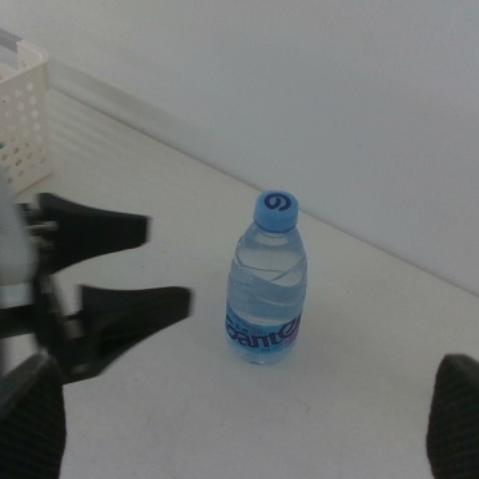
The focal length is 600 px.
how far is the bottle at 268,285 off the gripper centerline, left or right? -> 3.1 cm to the right
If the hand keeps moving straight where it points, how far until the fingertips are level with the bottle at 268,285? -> 31.0 cm
